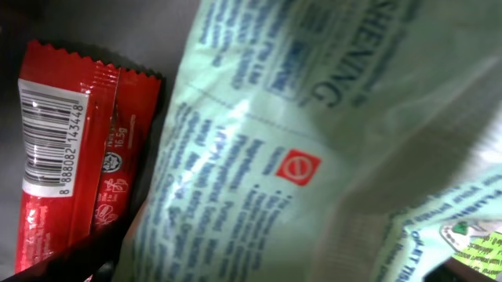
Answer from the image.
Tell me how the hand must move, in its own frame, to be at the red packet seen at 67,82. Tell me briefly. About 5.2 cm left, 5.6 cm up and 0.2 cm forward.
Aligning with the green packet seen at 285,114. Lateral correction? Vertical correction? Answer in a sentence. Move 0.9 cm right and 5.2 cm up to align with the green packet seen at 285,114.
